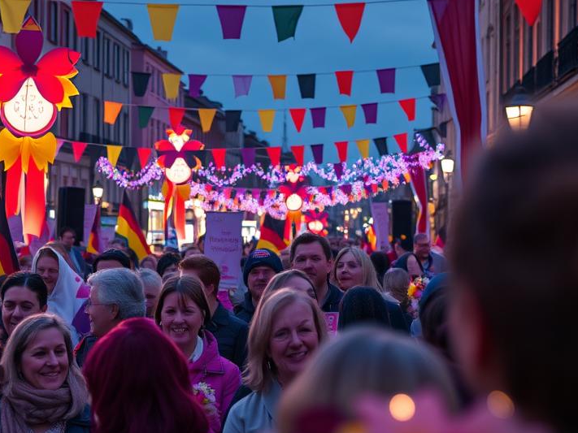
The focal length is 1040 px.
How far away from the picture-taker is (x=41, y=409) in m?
4.48

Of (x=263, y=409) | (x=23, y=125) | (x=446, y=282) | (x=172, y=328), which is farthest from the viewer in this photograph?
(x=23, y=125)

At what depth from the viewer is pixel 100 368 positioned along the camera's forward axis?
11.6 feet

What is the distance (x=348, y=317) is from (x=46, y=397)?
1.99m

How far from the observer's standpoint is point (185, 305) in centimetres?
614

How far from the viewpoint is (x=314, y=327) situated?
193 inches

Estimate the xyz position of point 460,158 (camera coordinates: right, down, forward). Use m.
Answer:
(1.85, -0.63, 11.42)

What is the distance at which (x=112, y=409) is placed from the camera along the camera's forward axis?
3439 millimetres

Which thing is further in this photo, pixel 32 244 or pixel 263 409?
pixel 32 244

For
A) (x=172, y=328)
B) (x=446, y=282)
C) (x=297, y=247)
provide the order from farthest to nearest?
(x=297, y=247) → (x=172, y=328) → (x=446, y=282)

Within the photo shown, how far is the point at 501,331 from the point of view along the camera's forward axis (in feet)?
3.90

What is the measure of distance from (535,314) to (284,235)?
24.9 metres

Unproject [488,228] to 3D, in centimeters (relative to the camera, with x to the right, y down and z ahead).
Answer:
(22, 1, 119)

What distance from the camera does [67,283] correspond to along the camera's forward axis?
885 cm

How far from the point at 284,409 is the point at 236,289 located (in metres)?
11.3

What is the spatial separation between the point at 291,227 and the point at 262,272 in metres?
31.8

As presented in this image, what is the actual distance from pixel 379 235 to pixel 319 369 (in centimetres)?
2255

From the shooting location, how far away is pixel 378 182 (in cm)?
4837

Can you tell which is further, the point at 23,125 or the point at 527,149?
the point at 23,125

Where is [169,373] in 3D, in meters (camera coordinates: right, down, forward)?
(-0.40, 0.53, 3.51)

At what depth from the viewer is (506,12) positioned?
38.6m

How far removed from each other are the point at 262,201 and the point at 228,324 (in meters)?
54.3
